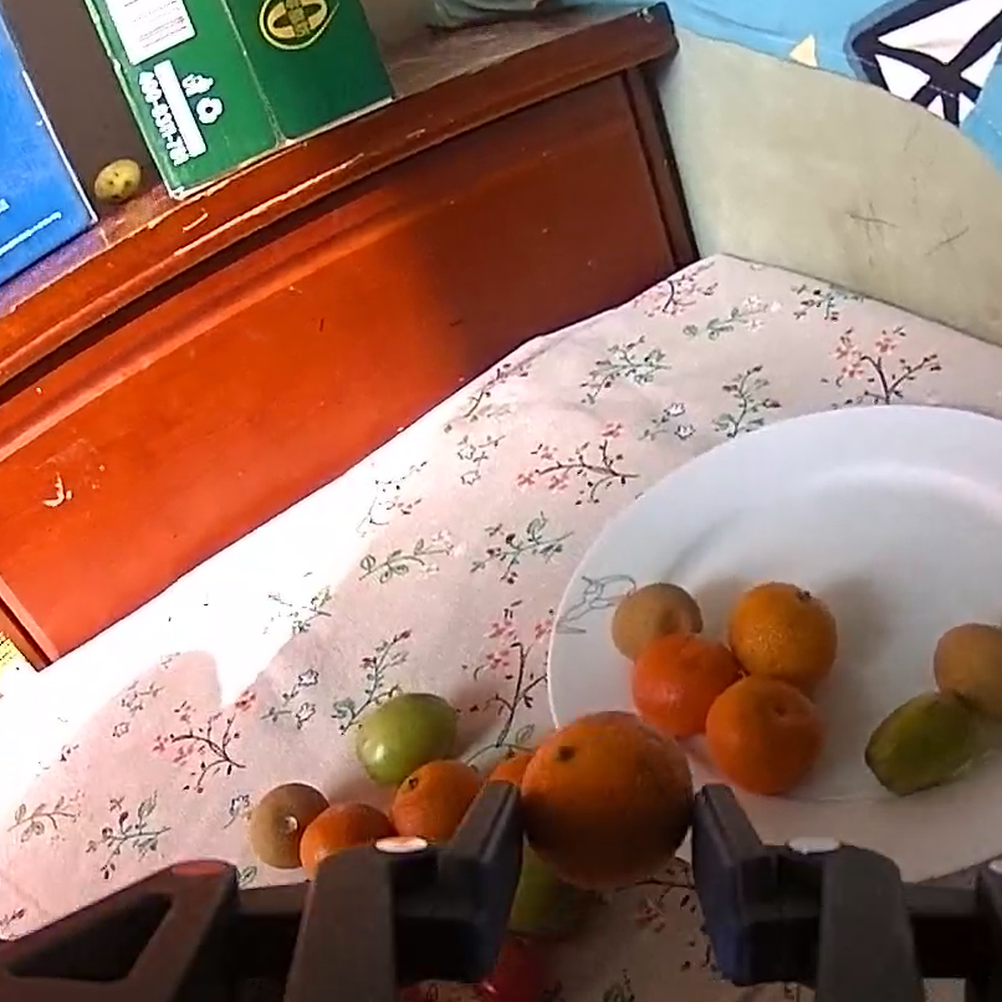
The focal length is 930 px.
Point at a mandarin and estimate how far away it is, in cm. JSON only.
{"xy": [608, 796], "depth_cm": 13.5}
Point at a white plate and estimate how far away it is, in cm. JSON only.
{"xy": [864, 497], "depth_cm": 33.4}
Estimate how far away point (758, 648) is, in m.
0.267
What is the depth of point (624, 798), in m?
0.135
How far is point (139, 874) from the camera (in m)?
0.308
